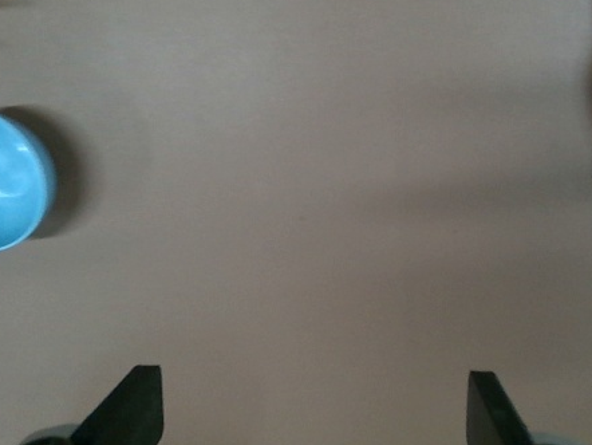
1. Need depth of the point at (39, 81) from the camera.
It's about 52.4 centimeters away.
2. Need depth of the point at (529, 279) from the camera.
It's roughly 52.9 centimeters from the lens.
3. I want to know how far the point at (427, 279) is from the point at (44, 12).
My estimate is 45.8 centimeters.
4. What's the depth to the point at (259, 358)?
Roughly 58.1 centimeters.
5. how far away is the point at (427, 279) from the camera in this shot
Approximately 53.9 centimeters.
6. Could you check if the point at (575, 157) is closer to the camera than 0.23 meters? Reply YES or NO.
NO.
